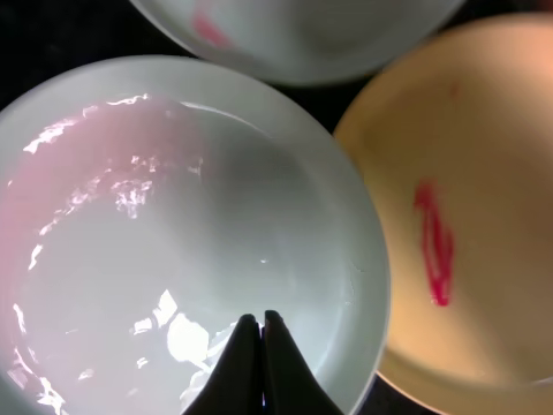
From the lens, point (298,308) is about 178 millimetres away.
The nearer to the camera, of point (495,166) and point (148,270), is point (148,270).
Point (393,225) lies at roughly 195 millimetres from the camera.
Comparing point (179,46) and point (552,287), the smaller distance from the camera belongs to point (179,46).
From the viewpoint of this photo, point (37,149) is 155 millimetres away.
